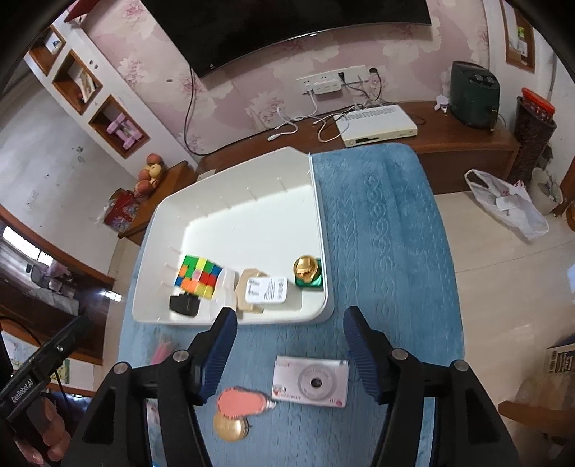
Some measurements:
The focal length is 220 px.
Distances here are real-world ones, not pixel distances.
Prompt: Any idea how far pixel 171,118 is from pixel 324,170? Reply in plain English.
Response: Just about 1.085 meters.

Prompt: Tell me by how much pixel 469,178 is farther from the camera than pixel 409,290. Reply in plain English.
Response: Looks like 0.518 meters.

Prompt: So how far away from us is pixel 166,203 in this picture? Reply in plain English.
Response: Roughly 0.389 meters.

Prompt: Which is closer to where the photo was taken from, pixel 242,250 or pixel 171,118? Reply in plain English.
Response: Pixel 242,250, it seems.

Prompt: Give the 3D distance separating pixel 409,290 and pixel 242,250. Reply in plain English.
Response: About 0.264 meters, straight-line.

Prompt: what depth is pixel 238,228 at
Reply in plain English.
Response: Estimated at 0.394 meters.

